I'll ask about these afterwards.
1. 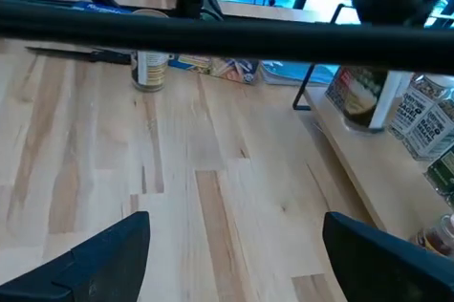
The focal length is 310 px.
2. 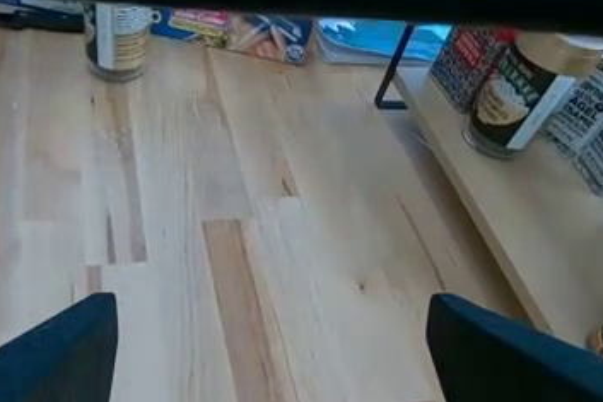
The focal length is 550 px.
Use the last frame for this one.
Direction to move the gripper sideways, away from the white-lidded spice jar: left.
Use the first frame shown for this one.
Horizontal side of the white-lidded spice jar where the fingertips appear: left
